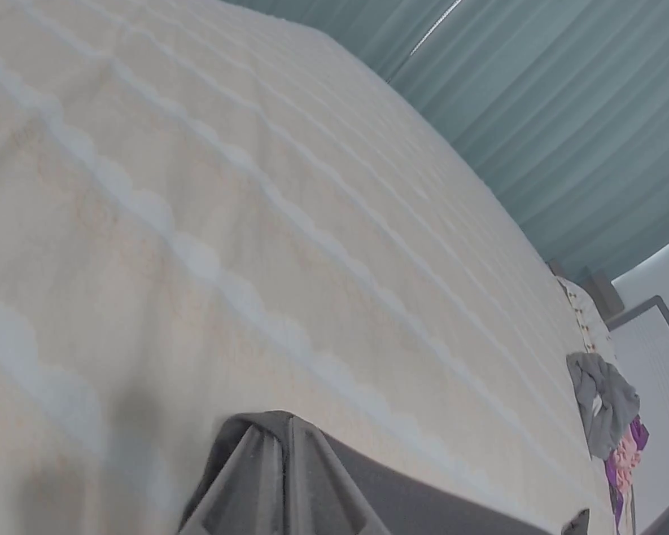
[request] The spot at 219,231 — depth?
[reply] About 13.6 centimeters.
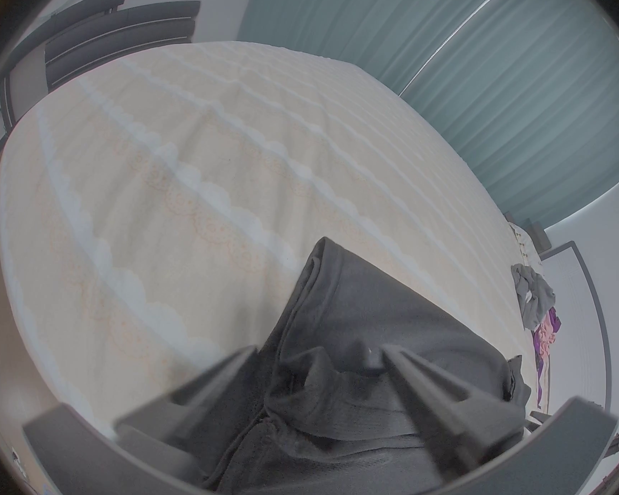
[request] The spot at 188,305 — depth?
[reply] About 8.6 centimeters.
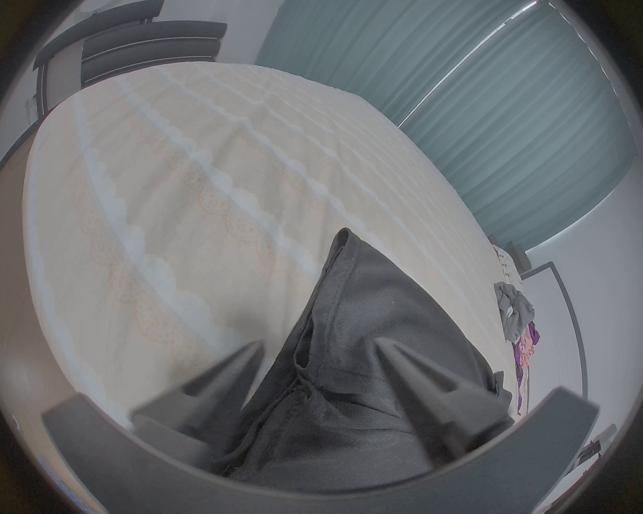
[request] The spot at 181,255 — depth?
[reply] About 8.5 centimeters.
